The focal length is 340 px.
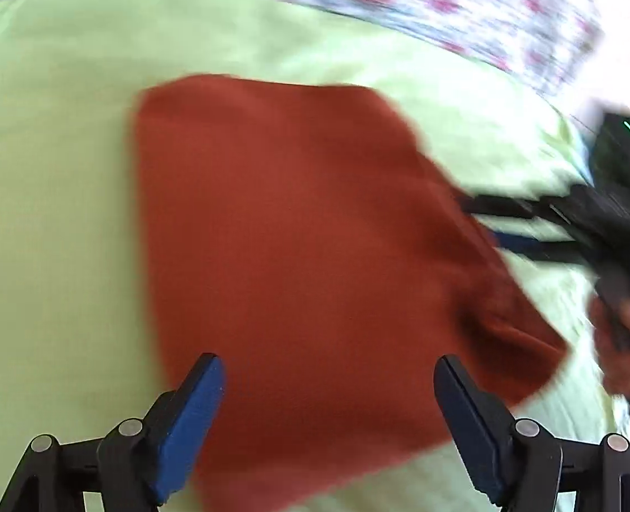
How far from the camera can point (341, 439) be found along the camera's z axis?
0.501 feet

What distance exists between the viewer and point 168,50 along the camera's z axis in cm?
23.5

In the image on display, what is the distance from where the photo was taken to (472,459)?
69 millimetres

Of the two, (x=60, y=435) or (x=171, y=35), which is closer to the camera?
(x=60, y=435)

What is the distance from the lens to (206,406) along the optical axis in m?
0.09

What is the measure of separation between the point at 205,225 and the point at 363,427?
0.450 feet

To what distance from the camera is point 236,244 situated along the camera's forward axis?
185mm

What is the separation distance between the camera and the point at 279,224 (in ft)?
0.65

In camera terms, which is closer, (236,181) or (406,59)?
(236,181)

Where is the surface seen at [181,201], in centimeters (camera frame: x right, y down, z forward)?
(-7.8, -3.2, 19.0)

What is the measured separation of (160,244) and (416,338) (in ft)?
0.51

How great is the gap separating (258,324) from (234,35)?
0.25 meters

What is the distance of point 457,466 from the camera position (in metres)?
0.18

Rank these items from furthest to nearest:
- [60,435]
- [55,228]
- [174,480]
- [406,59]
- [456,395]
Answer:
[406,59]
[55,228]
[60,435]
[456,395]
[174,480]

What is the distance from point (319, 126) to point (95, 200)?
0.561 feet

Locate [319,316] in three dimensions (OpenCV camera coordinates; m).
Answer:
(0.002, 0.032, 0.180)

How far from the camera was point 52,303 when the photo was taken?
14.7cm

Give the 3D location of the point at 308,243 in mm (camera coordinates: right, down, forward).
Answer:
(-4, -7, 199)

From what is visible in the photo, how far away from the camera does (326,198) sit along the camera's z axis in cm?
22.1

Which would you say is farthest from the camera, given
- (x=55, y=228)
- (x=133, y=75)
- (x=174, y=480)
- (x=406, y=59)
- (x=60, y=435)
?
(x=406, y=59)

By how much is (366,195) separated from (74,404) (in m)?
0.22

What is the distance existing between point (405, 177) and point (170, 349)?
0.19 m

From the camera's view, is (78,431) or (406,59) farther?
(406,59)
